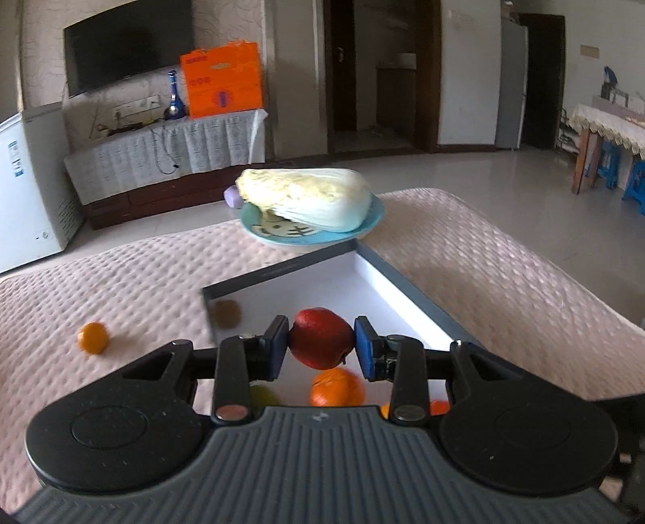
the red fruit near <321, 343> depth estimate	0.138m.
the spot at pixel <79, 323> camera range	0.275m.
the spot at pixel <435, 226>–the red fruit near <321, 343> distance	0.348m.
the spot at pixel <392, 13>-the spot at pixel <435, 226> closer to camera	The spot at pixel <435, 226>.
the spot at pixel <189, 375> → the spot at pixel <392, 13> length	3.772m.
